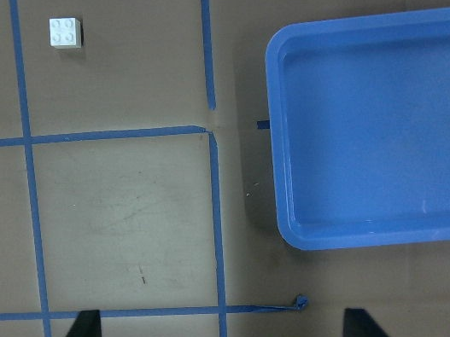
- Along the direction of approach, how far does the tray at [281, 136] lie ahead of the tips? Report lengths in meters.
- Approximately 0.313 m
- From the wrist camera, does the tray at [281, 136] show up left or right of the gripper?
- Right
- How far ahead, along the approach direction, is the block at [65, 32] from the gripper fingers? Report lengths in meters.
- Approximately 0.346 m
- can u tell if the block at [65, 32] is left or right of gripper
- Left
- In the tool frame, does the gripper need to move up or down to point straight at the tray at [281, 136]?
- Up
